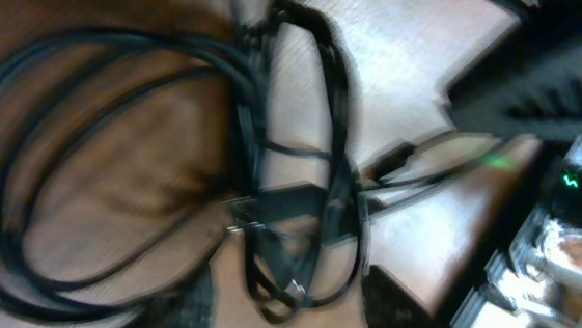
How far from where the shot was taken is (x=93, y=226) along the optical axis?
0.130 metres

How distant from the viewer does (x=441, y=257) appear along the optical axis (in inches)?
11.89

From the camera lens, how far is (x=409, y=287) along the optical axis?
0.284 m

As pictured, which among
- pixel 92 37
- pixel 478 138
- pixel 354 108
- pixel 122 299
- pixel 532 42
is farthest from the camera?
pixel 478 138

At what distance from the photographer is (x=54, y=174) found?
0.386 ft

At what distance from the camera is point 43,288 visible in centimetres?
12.6

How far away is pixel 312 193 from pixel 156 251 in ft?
0.247

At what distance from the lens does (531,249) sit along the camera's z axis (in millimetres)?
353

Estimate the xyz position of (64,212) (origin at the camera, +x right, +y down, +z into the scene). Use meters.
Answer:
(-0.082, 0.018, 0.123)

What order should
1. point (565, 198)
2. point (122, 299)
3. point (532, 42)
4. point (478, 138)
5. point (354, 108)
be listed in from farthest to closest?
1. point (565, 198)
2. point (478, 138)
3. point (354, 108)
4. point (122, 299)
5. point (532, 42)

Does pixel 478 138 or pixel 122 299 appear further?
pixel 478 138

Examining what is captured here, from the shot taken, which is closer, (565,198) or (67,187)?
(67,187)

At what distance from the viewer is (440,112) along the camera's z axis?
9.29 inches

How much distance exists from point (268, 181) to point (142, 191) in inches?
2.30

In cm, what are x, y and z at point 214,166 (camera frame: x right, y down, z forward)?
(-3.4, 0.1, 15.1)

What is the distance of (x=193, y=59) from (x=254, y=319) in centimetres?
14.3

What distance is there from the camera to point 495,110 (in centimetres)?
9.3

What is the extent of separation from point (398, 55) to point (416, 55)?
0.017m

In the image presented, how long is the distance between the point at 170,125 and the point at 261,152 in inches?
1.64

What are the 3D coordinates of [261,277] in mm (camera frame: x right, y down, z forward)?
(-15, 57, 171)

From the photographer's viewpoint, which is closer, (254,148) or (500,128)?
(500,128)

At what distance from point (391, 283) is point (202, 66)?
10.6 cm

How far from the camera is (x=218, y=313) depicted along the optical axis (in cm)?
17.6
